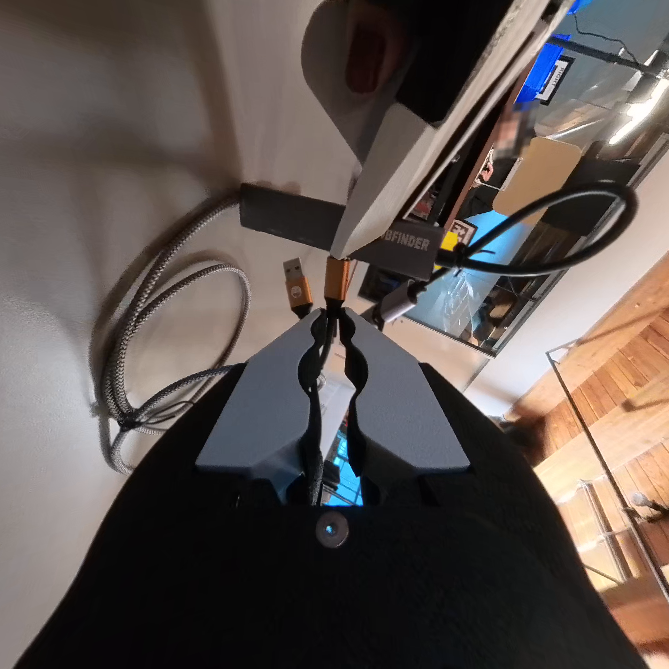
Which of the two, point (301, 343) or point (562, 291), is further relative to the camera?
point (562, 291)

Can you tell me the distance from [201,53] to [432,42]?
0.08m

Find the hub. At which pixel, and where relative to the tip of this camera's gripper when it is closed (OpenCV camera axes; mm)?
(289, 219), offset (-21, -42, -19)

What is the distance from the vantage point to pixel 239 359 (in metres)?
0.24

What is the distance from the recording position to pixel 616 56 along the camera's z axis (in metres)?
1.06

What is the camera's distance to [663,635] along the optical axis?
1.93 metres

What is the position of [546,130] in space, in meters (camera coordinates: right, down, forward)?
(2.185, -2.103, 2.893)

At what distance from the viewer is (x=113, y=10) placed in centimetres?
7.2

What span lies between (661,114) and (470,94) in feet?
14.45

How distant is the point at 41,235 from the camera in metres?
0.08

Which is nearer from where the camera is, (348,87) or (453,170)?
(348,87)

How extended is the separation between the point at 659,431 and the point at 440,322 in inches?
93.77

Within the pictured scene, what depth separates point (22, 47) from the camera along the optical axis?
0.06m

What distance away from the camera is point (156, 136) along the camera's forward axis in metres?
0.10

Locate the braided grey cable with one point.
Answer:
[152,325]

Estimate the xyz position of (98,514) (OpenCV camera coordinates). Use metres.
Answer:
(-0.132, 0.100, 0.157)

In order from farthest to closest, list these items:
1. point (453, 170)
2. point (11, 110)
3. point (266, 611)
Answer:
point (453, 170), point (11, 110), point (266, 611)

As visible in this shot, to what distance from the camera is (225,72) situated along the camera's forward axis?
10.9cm

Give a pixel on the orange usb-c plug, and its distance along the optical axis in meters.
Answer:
(336,278), 0.139 meters

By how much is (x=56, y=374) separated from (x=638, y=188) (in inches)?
169.82
